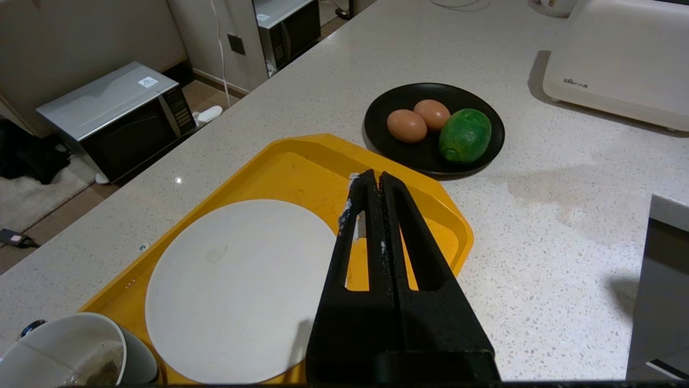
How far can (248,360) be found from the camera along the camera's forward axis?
0.328 metres

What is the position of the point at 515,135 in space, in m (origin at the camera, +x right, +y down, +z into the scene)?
(0.257, -0.094, 0.522)

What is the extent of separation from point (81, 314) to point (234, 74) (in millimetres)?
1916

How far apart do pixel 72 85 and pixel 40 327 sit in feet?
5.914

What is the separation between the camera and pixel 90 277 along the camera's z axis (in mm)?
384

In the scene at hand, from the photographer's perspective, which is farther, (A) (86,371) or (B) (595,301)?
(B) (595,301)

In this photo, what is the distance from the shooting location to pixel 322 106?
1.872 feet

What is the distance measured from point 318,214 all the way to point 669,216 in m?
0.465

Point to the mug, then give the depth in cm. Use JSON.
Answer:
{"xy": [81, 356], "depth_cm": 28.8}

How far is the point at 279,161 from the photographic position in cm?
48.8

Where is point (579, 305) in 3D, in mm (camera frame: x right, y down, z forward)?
(245, 113, 358)

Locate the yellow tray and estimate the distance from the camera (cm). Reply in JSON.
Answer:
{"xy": [301, 166], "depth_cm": 48.2}

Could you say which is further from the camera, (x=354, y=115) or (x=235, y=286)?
(x=354, y=115)

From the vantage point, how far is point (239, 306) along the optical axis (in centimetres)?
36.0

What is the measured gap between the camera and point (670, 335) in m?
0.626

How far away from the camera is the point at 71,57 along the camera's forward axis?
60.27 inches

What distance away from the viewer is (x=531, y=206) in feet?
1.438

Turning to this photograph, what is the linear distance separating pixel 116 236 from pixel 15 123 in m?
1.796

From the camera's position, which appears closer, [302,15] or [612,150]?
[612,150]
